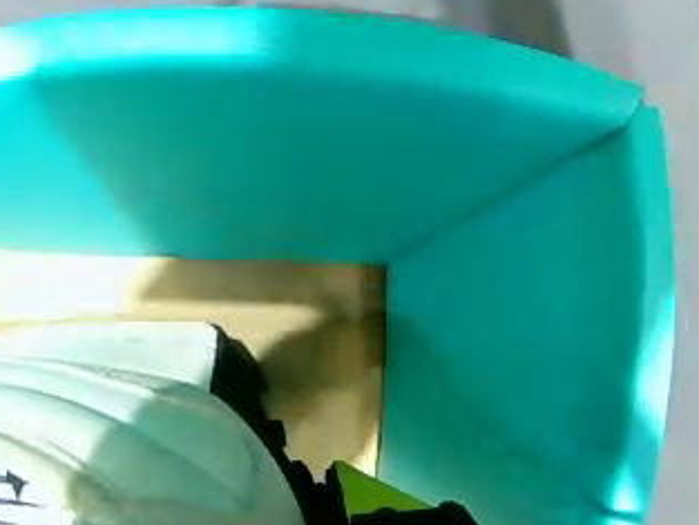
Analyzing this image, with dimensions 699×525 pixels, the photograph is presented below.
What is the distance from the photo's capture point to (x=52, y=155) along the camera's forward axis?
0.228 feet

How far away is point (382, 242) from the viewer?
0.145 metres

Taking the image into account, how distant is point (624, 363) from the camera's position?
0.194 feet

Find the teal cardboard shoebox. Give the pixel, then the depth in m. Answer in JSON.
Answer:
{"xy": [286, 139], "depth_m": 0.071}

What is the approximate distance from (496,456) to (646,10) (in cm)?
32.3

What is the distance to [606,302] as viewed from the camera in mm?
64

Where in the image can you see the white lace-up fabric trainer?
[63, 497]

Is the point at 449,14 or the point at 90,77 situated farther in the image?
the point at 449,14

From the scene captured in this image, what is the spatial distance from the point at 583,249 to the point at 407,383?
0.099 m

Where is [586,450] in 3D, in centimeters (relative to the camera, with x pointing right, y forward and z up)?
(3.8, 6.5, -2.9)

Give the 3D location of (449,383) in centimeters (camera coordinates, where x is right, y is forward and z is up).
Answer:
(2.7, 12.3, -3.2)

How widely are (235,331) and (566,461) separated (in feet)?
0.441

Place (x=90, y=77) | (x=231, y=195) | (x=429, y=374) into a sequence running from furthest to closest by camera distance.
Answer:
(x=429, y=374)
(x=231, y=195)
(x=90, y=77)

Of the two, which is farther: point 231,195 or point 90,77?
point 231,195

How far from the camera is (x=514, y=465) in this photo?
0.086m

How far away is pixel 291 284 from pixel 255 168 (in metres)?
0.101

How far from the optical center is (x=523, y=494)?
0.081 m

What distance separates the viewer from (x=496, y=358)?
0.323ft

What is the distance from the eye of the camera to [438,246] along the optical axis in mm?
135
